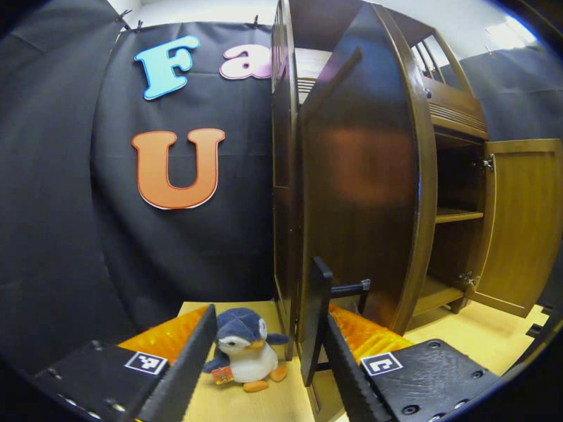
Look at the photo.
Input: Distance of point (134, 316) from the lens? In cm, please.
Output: About 60.8 centimetres.
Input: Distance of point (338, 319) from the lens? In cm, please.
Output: About 11.3 centimetres.
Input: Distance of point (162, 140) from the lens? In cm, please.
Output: About 61.6 centimetres.
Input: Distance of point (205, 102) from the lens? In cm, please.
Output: About 65.2 centimetres.
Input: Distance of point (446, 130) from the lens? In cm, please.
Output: About 37.7 centimetres.
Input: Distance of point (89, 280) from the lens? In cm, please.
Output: About 43.1 centimetres.
